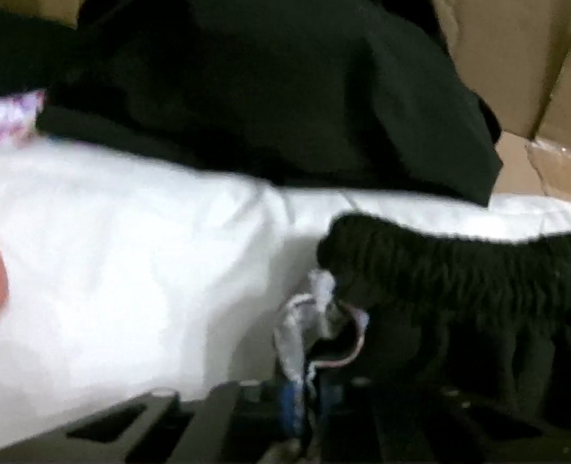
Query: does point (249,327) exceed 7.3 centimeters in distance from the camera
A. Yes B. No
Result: A
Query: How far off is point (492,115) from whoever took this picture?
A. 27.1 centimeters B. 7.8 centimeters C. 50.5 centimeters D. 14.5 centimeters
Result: A
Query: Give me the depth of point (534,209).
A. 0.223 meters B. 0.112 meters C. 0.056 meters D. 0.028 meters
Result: A
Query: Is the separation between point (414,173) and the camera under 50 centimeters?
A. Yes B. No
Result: A
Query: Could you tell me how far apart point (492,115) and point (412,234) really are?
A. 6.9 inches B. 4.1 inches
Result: A
